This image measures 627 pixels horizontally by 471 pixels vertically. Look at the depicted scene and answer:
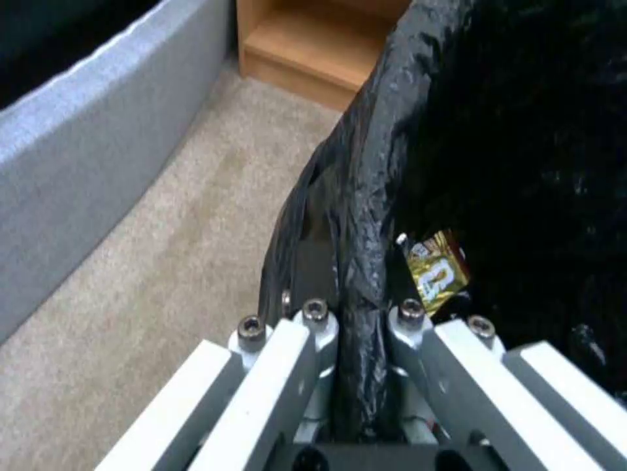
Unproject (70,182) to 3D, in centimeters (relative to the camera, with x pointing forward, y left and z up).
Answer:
(40.4, 31.1, 5.0)

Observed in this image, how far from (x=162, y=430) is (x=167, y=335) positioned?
0.415 m

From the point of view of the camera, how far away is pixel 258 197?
0.581 metres

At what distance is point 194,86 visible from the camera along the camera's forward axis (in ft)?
2.016

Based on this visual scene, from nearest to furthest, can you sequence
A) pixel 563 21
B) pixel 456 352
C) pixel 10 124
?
pixel 456 352 < pixel 563 21 < pixel 10 124

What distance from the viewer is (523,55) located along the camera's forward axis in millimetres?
170

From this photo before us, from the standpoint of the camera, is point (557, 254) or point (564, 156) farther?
point (557, 254)

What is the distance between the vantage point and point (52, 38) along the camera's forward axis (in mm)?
372

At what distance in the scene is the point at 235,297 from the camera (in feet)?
1.561

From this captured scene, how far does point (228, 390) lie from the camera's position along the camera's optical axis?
0.262ft

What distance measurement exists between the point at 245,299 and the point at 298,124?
1.142 ft

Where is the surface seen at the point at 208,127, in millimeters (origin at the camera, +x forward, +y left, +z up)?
(659, 217, 167)

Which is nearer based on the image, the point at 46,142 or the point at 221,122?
the point at 46,142

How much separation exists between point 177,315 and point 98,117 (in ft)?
0.733

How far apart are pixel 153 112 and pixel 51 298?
0.249m

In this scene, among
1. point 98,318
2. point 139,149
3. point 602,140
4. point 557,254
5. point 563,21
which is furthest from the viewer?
point 139,149

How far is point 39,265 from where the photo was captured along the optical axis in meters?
0.405

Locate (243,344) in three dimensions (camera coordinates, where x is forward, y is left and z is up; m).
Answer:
(0.090, 0.020, -0.023)

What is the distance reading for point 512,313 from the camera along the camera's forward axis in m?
0.265

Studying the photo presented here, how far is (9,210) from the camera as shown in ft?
1.146

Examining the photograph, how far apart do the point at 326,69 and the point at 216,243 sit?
0.389 meters

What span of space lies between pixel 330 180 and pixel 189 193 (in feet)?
1.600
